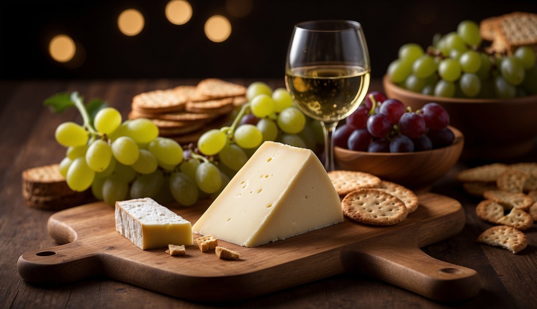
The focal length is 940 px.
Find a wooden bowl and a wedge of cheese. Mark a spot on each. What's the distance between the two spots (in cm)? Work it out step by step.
Wooden bowl: pixel (403, 163), depth ≈ 89.1 cm
Wedge of cheese: pixel (273, 198), depth ≈ 79.1 cm
Offset in the image plane ≈ 12.8 cm
Depth offset = 89.1 - 79.1 = 10.0 cm
Distance = √(offset in the image plane² + depth offset²) = √(12.8² + 10.0²) = 16.2 cm
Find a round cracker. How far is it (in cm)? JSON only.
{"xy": [374, 207], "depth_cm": 83.3}
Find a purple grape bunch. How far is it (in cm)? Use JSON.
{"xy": [394, 126], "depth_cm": 91.2}
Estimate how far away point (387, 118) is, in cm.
90.2
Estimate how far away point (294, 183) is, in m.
0.787
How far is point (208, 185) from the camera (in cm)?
88.0
